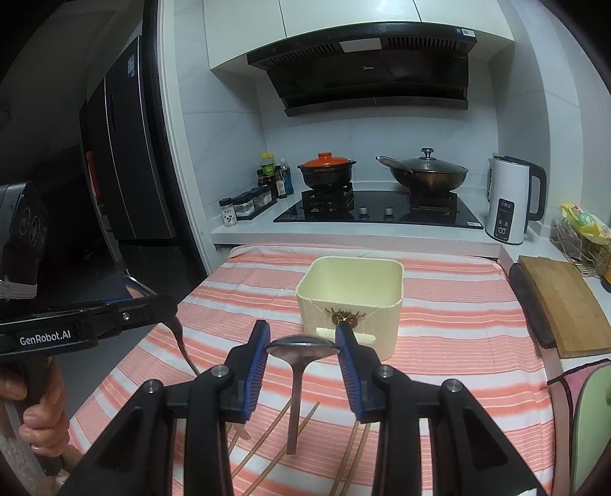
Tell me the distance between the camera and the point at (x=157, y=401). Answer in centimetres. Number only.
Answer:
5.9
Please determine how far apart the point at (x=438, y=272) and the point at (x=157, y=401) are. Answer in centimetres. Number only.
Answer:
61.4
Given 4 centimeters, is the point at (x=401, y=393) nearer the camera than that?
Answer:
no
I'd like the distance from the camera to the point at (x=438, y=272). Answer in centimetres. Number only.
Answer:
52.5
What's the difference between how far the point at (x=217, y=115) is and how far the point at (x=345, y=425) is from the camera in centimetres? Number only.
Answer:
56.0
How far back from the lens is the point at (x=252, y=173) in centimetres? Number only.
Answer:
111.3
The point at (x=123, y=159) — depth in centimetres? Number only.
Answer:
83.2
